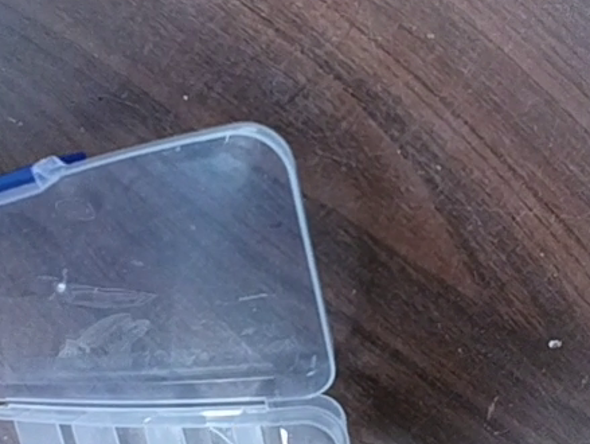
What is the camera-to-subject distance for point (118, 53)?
5.11 inches

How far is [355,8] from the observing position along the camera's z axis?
0.117m

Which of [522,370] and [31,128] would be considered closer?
[522,370]

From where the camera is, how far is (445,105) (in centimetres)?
11.3

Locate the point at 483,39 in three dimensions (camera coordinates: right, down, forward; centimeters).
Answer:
(5.0, -5.1, 11.1)

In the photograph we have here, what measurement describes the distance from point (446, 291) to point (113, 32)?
126mm

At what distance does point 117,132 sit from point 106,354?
2.60 inches

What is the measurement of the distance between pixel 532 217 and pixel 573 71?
1.73 inches

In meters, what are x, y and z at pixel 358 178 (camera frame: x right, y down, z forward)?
(0.016, -0.011, 0.116)

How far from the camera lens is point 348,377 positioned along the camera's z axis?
116mm

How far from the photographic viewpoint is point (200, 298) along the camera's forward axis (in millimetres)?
121

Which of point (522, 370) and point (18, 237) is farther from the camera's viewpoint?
point (18, 237)

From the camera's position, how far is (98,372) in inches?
4.96

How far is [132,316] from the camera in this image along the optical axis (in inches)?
4.90

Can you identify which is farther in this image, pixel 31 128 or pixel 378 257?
pixel 31 128

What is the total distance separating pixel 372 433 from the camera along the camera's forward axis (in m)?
0.114

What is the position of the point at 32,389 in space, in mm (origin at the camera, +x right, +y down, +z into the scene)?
(-90, 54, 130)

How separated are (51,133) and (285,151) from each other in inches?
3.12

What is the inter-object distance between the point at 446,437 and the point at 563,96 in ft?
0.328

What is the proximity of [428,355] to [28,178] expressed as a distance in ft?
0.341

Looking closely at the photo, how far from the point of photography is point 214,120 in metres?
0.123
